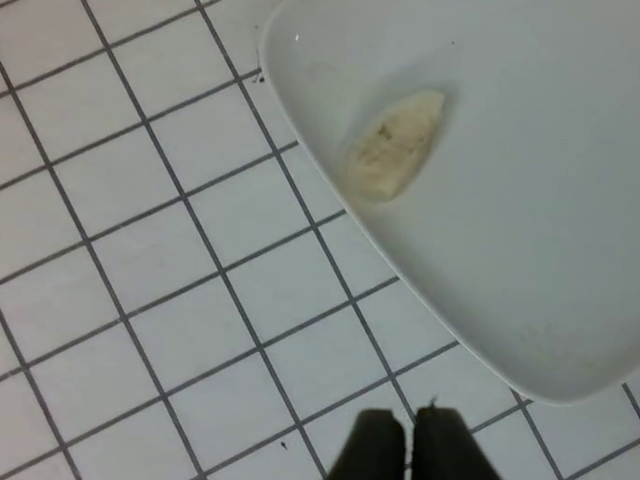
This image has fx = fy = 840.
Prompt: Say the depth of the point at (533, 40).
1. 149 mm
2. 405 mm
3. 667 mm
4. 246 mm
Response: 2

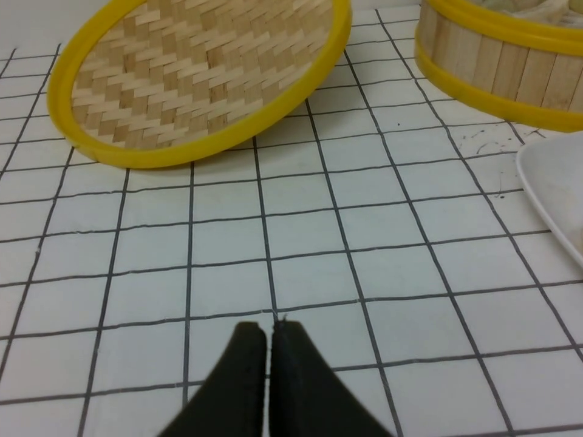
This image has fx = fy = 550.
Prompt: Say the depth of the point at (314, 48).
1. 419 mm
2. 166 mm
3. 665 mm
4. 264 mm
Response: 1

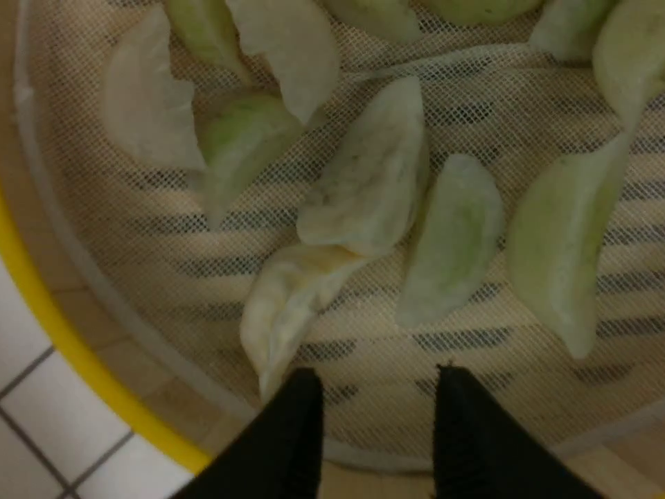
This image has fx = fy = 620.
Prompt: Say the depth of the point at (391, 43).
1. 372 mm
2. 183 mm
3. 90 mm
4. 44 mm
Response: 2

